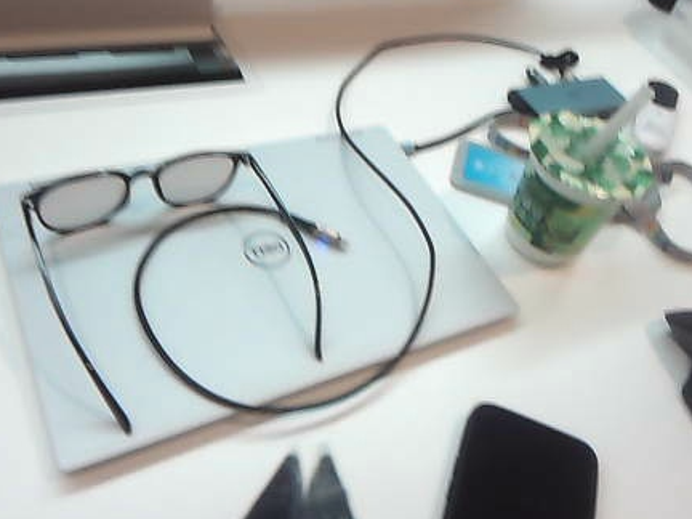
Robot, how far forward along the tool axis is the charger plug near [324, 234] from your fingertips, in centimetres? 36.5 centimetres in the pointing direction.
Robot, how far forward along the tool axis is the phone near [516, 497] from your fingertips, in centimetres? 20.8 centimetres in the pointing direction.
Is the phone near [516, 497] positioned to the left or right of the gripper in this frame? right
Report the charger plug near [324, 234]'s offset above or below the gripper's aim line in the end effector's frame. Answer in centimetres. It's 19.3 centimetres down in the gripper's frame.
